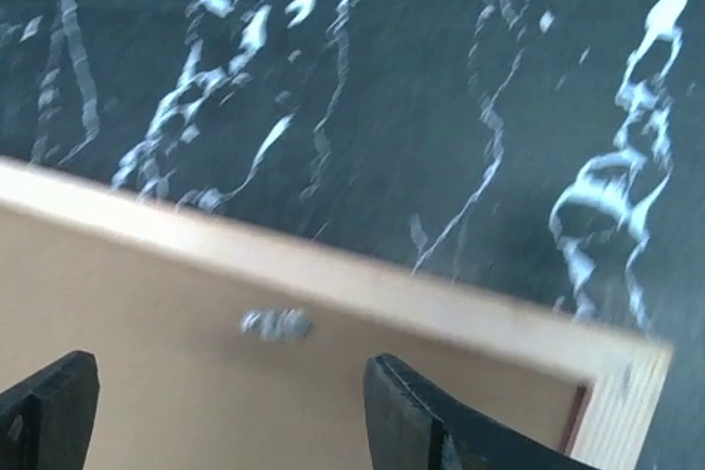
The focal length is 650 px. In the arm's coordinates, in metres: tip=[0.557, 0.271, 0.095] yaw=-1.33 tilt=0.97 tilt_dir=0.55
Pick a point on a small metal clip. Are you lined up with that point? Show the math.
Small metal clip: at (277, 326)
Spot straight below the gripper: (321, 350)
Offset right in the picture: about -0.016 m
Offset up in the picture: about 0.008 m
Picture right, in the arm's axes = (cos(yaw), sin(yaw)) = (cos(-1.33), sin(-1.33)) = (0.238, -0.971)
Picture up, in the arm's axes = (-sin(yaw), cos(yaw)) = (0.971, 0.238)
Move = offset right * picture right + offset up * picture up = -0.016 * (0.238, -0.971) + 0.008 * (0.971, 0.238) = (0.004, 0.017) m
Target = tip + move = (0.557, 0.271) + (0.004, 0.017) = (0.561, 0.288) m
Distance to move = sqrt(0.004^2 + 0.017^2) = 0.017 m
Lined up (within 0.02 m)? 0.017 < 0.02, so yes
